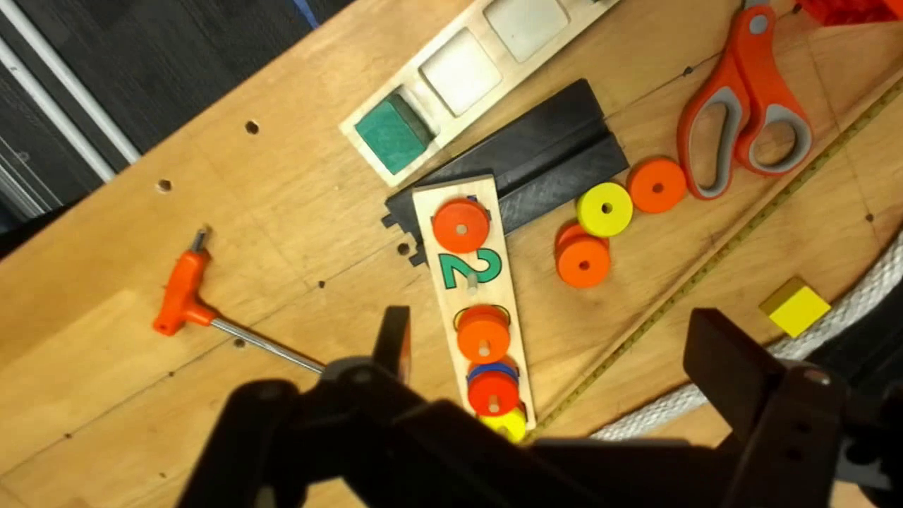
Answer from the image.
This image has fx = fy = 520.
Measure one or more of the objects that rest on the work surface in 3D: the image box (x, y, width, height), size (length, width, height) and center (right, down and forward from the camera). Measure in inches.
- black plastic part: [382, 80, 247, 185]; [6.1, 2.5, 0.6]; [1.3, -1.9, 13.7] in
- yellow cube: [760, 277, 70, 61]; [1.2, 1.2, 0.6]; [9.7, 1.5, 14.6] in

